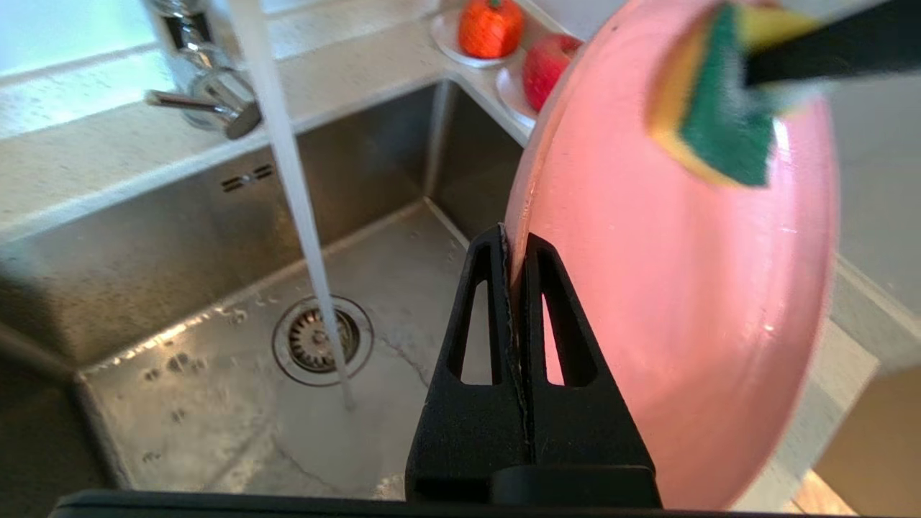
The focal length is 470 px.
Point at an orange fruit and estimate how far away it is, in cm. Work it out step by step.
Pixel: (491, 28)
Edges: (457, 30), (523, 30)
Apparent size = 523 - 457 = 66 px
Physical size ≈ 7.7 cm
Distance = focal length × physical size / apparent size = 470 × 7.7 / 66 = 54.8 cm
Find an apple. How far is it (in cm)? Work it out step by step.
Pixel: (546, 66)
Edges: (524, 96), (563, 34)
Apparent size = √((563 - 524)² + (96 - 34)²) = 73 px
Physical size ≈ 7.9 cm
Distance = focal length × physical size / apparent size = 470 × 7.9 / 73 = 50.9 cm
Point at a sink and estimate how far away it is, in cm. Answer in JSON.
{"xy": [216, 302], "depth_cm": 55.8}
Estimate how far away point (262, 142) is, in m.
0.45
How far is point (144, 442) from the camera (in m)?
0.48
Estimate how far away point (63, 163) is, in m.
0.39
